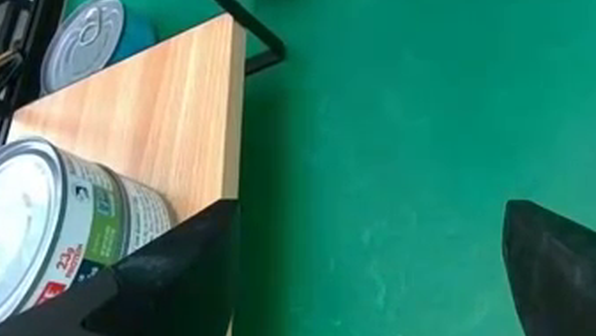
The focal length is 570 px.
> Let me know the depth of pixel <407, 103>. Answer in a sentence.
Seen from the camera, pixel <407, 103> lies at a depth of 0.273 meters.
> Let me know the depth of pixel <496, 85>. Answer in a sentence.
Seen from the camera, pixel <496, 85> lies at a depth of 0.250 meters.
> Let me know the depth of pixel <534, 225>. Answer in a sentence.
Seen from the camera, pixel <534, 225> lies at a depth of 0.093 meters.
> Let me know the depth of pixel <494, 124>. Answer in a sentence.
Seen from the camera, pixel <494, 124> lies at a depth of 0.244 meters.
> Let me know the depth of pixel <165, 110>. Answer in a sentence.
Seen from the camera, pixel <165, 110> lies at a depth of 0.305 meters.
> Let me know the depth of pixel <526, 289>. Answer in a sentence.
Seen from the camera, pixel <526, 289> lies at a depth of 0.096 meters.
